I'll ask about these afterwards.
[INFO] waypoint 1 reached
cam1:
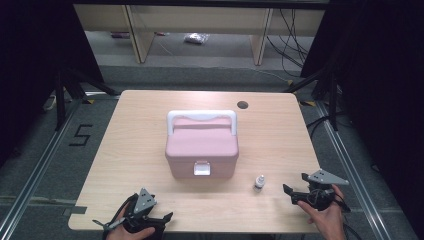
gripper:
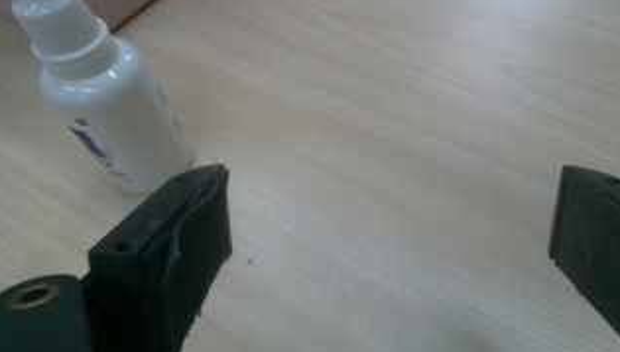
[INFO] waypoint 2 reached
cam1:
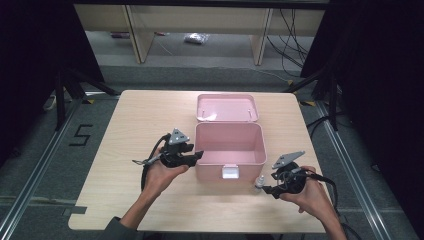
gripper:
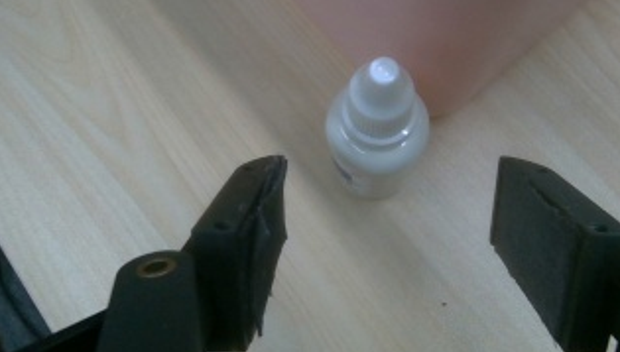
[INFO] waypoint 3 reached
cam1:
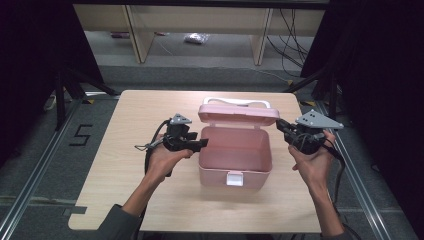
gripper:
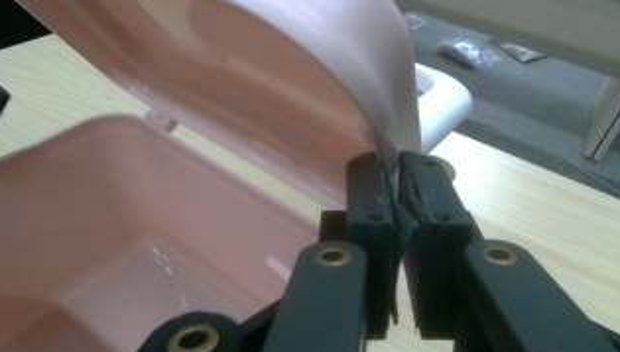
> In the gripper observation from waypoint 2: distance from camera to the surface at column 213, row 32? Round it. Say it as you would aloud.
Nineteen centimetres.
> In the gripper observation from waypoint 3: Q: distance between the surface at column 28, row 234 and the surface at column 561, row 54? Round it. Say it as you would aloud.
One hundred sixty-one centimetres.
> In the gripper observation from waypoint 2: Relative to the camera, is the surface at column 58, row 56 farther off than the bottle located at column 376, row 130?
Yes.
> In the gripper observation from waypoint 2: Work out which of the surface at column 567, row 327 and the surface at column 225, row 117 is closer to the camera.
The surface at column 567, row 327.
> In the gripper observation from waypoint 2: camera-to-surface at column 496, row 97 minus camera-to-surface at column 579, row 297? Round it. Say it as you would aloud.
Ten centimetres.
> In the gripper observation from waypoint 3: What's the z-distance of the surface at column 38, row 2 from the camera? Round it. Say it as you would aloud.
Twenty-one centimetres.
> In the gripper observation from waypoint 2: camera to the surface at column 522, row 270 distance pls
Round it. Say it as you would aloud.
Nine centimetres.
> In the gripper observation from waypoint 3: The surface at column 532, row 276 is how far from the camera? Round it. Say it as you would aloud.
Six centimetres.
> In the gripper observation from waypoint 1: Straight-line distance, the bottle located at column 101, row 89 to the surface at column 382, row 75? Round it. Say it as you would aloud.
Twelve centimetres.
